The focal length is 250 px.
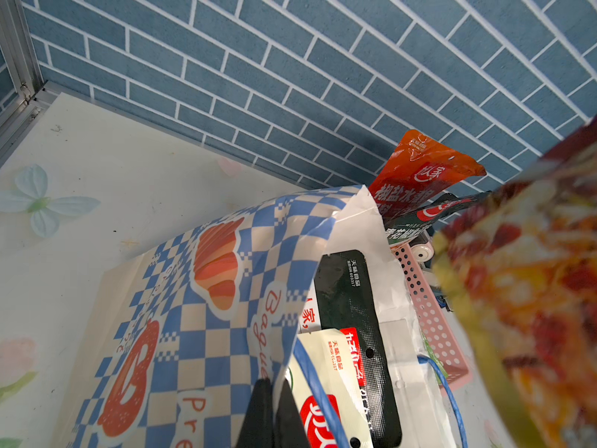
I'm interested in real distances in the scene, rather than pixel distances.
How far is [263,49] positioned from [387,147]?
0.33 m

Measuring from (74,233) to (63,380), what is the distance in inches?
6.97

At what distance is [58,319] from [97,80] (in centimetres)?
41.0

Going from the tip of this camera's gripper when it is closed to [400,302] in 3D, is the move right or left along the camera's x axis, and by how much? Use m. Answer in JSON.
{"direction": "right", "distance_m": 0.089}

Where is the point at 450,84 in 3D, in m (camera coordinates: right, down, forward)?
(0.275, -0.239, 0.509)

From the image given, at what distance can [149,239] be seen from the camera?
14.65 inches

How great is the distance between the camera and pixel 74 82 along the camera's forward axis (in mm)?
444

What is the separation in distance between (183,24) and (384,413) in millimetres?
535

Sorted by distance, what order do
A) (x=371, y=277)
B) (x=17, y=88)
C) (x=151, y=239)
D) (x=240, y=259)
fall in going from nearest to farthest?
(x=240, y=259) < (x=371, y=277) < (x=151, y=239) < (x=17, y=88)

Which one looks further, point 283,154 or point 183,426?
point 283,154

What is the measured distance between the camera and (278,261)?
0.381 feet

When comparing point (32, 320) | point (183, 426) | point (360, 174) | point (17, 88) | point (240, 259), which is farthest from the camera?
point (360, 174)

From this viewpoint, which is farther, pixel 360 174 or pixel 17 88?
pixel 360 174

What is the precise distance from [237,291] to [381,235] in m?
0.14

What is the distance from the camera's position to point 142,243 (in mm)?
364

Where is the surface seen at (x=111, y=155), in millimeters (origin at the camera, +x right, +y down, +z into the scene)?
(-325, -111, 409)

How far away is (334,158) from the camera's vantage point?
612mm

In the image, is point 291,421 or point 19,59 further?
point 19,59

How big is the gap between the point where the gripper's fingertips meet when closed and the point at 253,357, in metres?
0.02

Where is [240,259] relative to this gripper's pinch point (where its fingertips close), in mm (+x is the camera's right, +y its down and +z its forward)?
(-23, -37, 45)

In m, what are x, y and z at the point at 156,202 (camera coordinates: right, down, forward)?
(-0.245, -0.034, 0.410)

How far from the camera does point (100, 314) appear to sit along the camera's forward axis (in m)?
0.29

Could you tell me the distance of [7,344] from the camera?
235mm

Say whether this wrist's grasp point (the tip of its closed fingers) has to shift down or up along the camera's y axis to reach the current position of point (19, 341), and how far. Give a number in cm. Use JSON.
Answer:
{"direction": "down", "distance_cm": 6.6}

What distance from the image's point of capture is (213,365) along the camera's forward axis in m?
0.11

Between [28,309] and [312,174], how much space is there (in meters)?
0.56

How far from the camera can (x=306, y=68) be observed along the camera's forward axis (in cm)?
45.9
